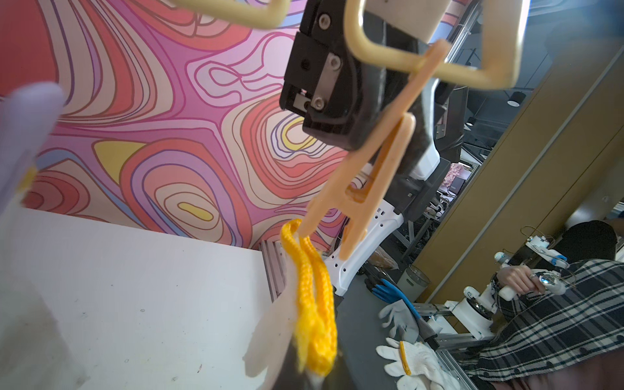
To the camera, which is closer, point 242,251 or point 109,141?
point 109,141

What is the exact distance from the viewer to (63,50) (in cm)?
39.5

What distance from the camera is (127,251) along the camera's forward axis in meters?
0.45

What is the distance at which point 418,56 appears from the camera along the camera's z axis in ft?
0.21

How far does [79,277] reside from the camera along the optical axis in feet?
1.21

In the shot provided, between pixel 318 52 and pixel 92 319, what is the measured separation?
472 mm

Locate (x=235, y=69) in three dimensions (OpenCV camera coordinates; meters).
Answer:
(-0.178, -0.259, 0.493)

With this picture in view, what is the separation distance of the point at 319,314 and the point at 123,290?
1.545 ft

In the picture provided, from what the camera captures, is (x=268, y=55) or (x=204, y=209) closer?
(x=268, y=55)

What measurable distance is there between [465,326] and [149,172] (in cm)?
115.4

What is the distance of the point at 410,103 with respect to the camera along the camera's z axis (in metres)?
0.07

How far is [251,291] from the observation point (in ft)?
1.71

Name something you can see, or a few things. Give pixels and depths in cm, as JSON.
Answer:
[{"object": "clip", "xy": [338, 198], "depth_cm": 8.1}]

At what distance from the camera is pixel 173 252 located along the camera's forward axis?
506 millimetres

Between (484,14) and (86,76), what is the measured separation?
623mm

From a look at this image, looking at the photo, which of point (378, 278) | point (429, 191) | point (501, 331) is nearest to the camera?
point (429, 191)

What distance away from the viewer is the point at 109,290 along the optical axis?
1.234 ft

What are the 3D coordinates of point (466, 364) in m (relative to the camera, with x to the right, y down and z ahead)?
(0.558, 0.589, 0.792)
